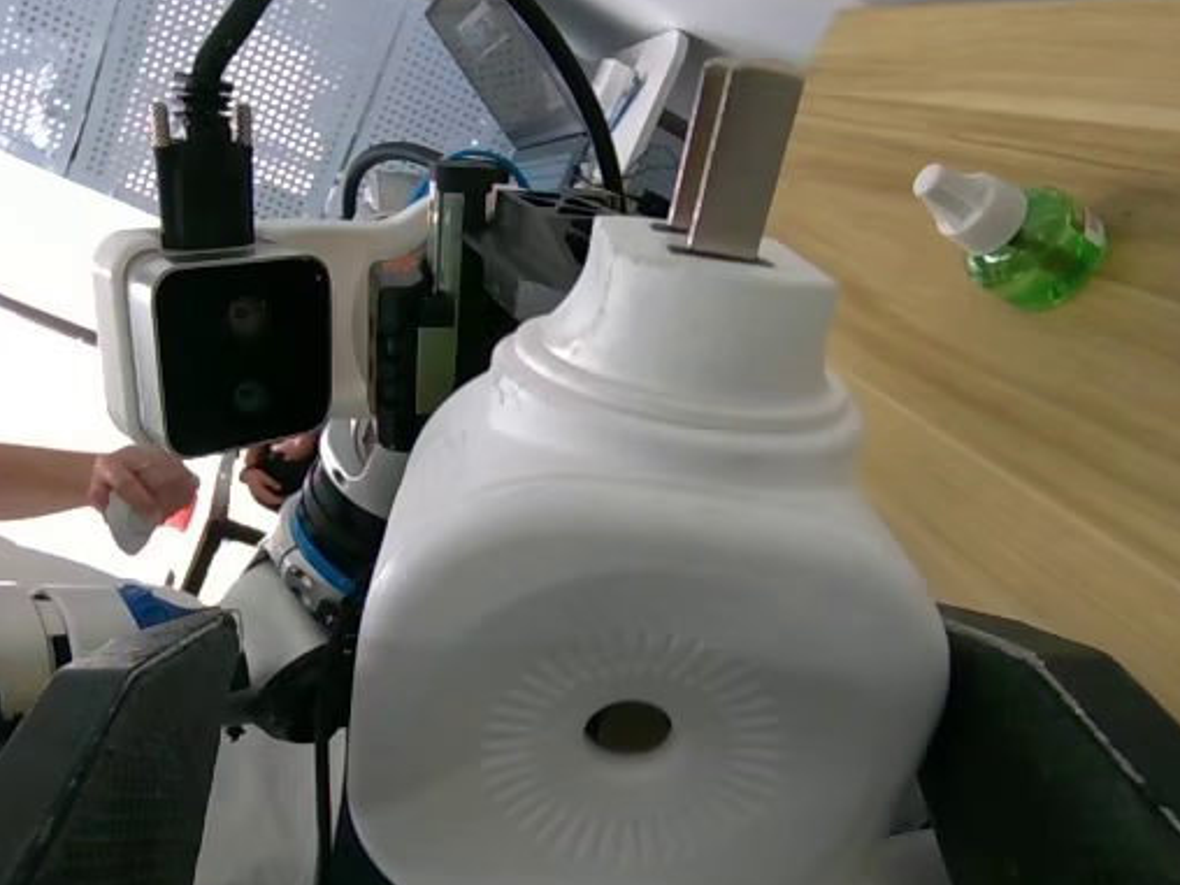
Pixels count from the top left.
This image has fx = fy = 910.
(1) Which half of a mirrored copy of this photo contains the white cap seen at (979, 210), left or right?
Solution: Left.
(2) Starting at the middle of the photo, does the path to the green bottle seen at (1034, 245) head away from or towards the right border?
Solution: Towards.
